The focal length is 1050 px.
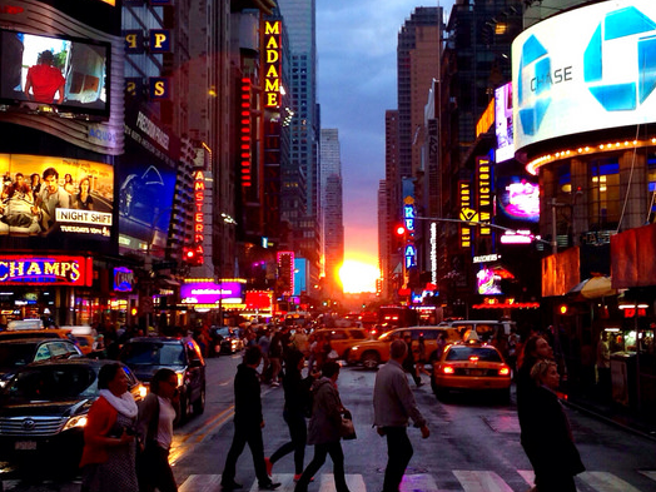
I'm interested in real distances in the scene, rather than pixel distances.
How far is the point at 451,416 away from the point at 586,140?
3510 cm

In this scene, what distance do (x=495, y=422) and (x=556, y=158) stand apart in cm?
3961

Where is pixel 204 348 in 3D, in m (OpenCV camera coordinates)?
(-6.71, 5.56, 57.36)

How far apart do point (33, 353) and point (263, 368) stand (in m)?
12.2

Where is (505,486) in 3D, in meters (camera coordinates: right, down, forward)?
(2.35, 3.19, 14.16)

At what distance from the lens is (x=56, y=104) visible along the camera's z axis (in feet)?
170

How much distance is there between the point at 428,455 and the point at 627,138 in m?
41.0

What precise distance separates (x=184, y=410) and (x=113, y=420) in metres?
13.0

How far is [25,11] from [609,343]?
31.8m

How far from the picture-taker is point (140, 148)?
62414mm

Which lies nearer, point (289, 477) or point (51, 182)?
point (289, 477)

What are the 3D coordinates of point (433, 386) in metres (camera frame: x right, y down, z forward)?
(2.93, 3.87, 29.32)

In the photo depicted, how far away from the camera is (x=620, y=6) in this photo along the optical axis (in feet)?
173

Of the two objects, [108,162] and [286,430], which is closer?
[286,430]

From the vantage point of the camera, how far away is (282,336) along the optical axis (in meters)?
31.9

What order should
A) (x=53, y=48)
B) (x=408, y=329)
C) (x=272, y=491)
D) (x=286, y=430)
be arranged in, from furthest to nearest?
(x=53, y=48) → (x=408, y=329) → (x=286, y=430) → (x=272, y=491)

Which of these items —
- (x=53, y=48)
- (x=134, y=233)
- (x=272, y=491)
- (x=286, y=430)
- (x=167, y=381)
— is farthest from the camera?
(x=134, y=233)

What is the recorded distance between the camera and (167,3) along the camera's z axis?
2530 inches

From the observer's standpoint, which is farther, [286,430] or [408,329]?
[408,329]

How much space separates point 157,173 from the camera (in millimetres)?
65206

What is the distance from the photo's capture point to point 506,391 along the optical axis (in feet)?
94.8

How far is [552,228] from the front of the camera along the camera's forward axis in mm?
62169

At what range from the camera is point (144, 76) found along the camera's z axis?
6819 centimetres
